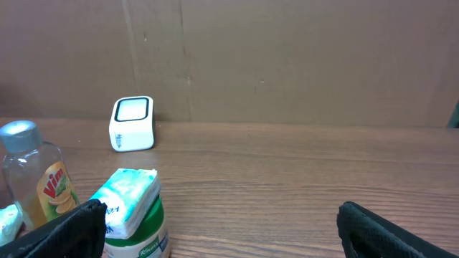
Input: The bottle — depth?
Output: 250 mm
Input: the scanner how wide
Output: 94 mm
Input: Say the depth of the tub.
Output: 233 mm
